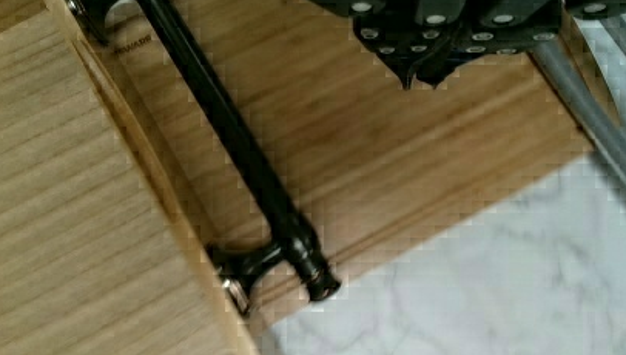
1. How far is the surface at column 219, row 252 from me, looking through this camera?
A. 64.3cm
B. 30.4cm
B
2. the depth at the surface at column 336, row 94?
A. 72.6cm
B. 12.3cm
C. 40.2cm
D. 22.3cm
C
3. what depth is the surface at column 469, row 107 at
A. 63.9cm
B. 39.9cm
B
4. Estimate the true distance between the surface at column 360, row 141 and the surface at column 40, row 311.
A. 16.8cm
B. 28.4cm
B
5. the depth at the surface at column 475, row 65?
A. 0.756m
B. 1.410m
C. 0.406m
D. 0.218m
C
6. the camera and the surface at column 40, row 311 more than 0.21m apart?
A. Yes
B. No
A
